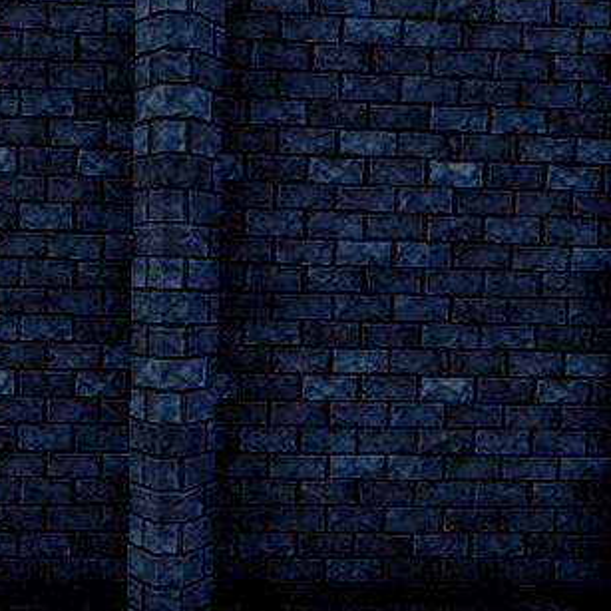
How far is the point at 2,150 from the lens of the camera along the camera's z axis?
13.3 ft

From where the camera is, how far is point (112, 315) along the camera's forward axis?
166 inches

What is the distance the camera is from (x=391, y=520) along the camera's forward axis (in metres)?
4.59

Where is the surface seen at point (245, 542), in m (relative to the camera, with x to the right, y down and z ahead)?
(-0.44, 1.67, 4.42)

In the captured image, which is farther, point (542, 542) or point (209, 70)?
point (542, 542)

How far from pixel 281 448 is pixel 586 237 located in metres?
2.61

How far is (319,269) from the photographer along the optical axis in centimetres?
445

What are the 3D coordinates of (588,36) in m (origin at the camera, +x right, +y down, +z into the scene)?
(1.91, -1.85, 4.72)

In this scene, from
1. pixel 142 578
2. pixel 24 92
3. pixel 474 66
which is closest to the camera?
pixel 142 578

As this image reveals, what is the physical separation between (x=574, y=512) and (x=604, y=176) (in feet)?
7.90

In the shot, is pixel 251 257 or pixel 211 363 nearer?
pixel 211 363

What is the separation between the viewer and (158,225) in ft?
11.4

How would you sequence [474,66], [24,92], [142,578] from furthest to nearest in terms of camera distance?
[474,66] → [24,92] → [142,578]

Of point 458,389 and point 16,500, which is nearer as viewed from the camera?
point 16,500

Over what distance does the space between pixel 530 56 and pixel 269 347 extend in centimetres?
269

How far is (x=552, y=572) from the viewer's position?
480 cm

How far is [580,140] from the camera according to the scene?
4.74 metres

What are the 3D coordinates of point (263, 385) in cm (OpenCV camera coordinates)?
(-32, 56, 441)

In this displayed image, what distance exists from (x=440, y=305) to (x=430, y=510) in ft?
4.80

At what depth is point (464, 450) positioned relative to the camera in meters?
4.67

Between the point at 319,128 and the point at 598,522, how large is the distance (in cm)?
346

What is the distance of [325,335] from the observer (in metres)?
4.47

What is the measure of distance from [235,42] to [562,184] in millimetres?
2466
